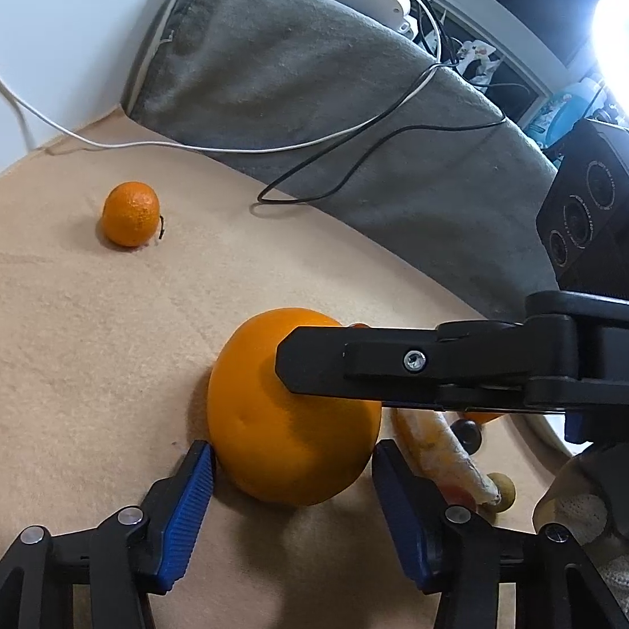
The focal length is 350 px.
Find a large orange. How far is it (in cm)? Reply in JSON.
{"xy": [293, 449], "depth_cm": 10.2}
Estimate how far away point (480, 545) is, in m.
0.061
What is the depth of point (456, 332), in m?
0.076
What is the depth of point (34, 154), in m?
0.172
